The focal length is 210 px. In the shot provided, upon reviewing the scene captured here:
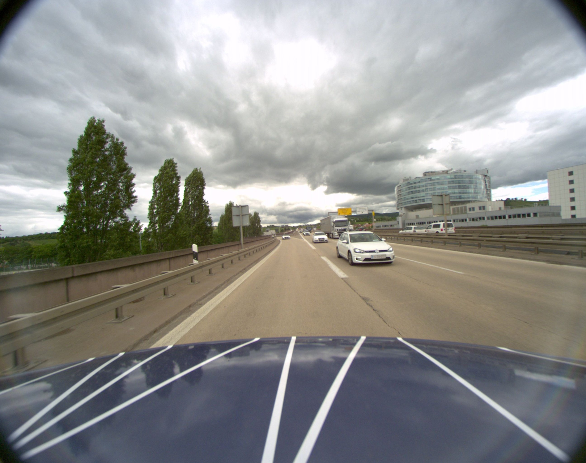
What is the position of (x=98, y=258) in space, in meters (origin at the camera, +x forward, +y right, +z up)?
(15.56, -14.77, -1.91)

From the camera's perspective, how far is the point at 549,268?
7001mm

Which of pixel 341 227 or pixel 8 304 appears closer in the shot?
pixel 8 304

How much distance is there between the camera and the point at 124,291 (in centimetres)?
500

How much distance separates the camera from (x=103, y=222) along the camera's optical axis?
16.7 meters

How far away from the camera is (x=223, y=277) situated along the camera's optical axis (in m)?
7.90

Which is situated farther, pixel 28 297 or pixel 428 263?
pixel 428 263

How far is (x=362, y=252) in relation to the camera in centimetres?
956

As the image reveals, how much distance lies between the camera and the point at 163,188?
24.7 metres

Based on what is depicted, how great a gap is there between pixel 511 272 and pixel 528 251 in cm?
476

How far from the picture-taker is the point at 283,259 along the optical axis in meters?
12.7

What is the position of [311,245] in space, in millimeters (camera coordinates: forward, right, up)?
(23161, 1908, -1276)

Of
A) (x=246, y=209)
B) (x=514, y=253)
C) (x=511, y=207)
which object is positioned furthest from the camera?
(x=511, y=207)

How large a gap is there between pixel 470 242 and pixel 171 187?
30.5 m

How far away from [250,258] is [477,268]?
11.2 m

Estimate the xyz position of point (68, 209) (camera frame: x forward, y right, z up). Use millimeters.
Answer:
(14569, -15967, 1746)

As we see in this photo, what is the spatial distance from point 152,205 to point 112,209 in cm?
956

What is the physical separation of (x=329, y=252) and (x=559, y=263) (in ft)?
33.5

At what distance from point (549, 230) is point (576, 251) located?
19.4 meters

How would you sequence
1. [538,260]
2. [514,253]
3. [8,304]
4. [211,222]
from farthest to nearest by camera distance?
[211,222]
[514,253]
[538,260]
[8,304]

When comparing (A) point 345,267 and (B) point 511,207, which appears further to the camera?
(B) point 511,207

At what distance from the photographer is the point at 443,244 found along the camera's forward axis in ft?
49.3

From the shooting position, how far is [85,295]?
13.5ft
